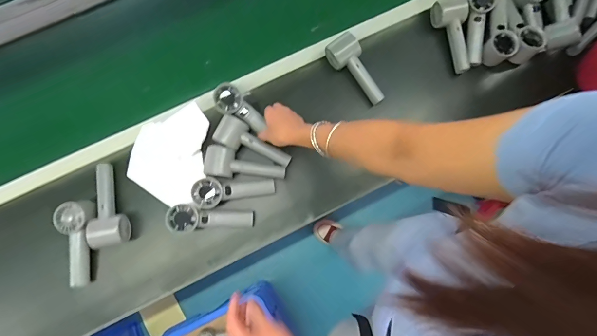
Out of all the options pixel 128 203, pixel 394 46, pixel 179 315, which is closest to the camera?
pixel 128 203

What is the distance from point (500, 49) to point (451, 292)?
2.067 feet

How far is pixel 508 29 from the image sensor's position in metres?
0.68

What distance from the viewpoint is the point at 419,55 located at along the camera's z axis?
0.72 m

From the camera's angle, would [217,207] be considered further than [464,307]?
Yes

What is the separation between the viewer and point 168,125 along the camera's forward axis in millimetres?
663

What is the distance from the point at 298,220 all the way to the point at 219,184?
17.8 centimetres

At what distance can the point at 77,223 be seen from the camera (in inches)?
23.43

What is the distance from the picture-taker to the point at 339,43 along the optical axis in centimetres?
64.8

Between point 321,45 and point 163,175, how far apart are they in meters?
0.42

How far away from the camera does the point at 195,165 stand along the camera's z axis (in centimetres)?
64.6

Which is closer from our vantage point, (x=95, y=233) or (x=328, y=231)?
(x=95, y=233)

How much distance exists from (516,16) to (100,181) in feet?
2.99

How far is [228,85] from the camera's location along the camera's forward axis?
2.068 ft

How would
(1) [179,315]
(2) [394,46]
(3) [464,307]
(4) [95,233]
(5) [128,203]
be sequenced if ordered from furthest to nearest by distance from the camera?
(1) [179,315] > (2) [394,46] > (5) [128,203] > (4) [95,233] > (3) [464,307]

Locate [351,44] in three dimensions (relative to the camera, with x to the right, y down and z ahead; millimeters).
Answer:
(106, -245, 637)

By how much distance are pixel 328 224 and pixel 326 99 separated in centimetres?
74.1

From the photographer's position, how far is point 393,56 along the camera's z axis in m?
0.75

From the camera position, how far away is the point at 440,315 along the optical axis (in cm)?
22.0

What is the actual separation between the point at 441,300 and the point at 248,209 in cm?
47.7

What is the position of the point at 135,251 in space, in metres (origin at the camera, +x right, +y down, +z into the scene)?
(-0.329, 0.167, 0.648)

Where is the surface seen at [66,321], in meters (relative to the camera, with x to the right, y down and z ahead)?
(-0.509, 0.337, 0.707)

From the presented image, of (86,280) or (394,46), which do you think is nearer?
(86,280)
